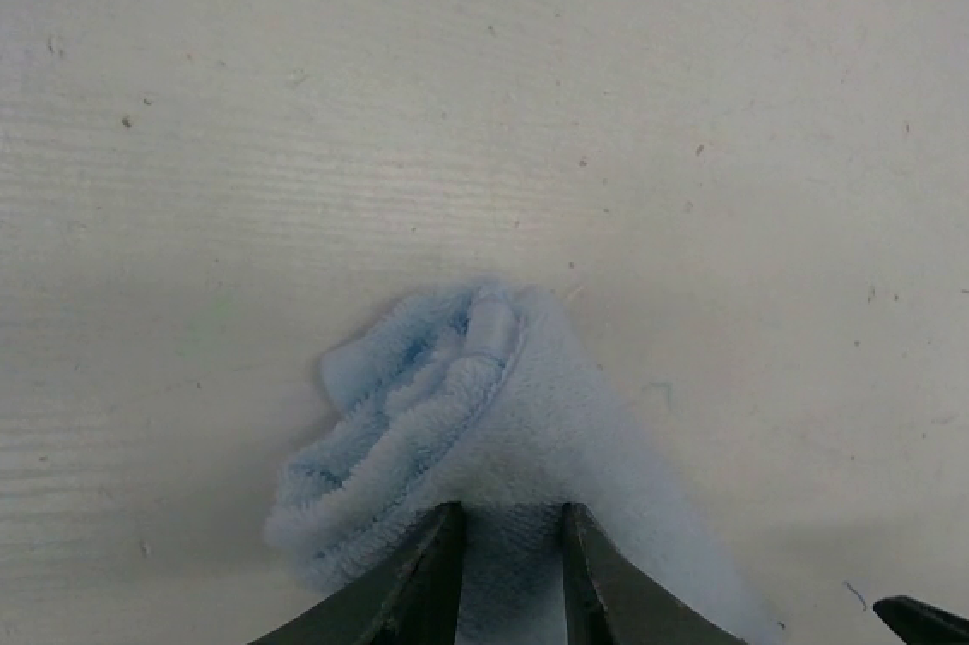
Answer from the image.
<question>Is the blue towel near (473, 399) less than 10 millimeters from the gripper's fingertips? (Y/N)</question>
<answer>N</answer>
